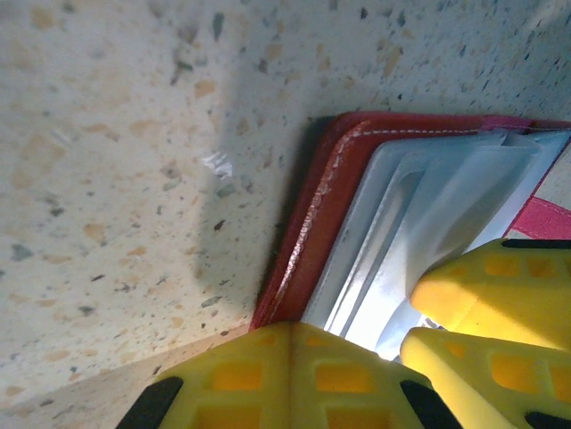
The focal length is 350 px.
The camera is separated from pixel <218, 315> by 77 mm.
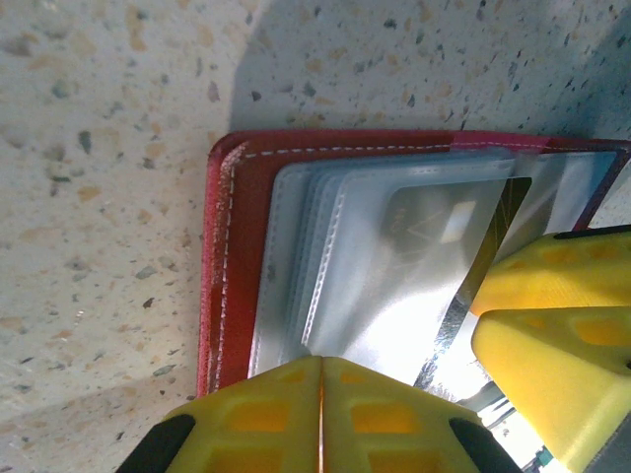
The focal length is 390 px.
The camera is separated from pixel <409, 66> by 76 mm.
